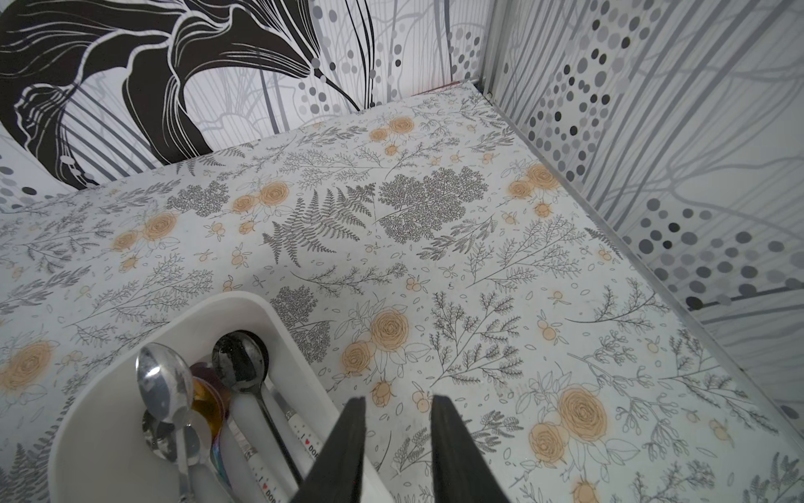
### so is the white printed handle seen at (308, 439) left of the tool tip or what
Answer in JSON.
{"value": true}

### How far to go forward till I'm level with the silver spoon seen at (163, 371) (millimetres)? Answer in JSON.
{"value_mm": 79}

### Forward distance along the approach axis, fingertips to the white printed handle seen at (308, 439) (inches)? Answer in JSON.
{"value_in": 3.2}

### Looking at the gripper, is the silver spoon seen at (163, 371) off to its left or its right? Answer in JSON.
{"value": "left"}

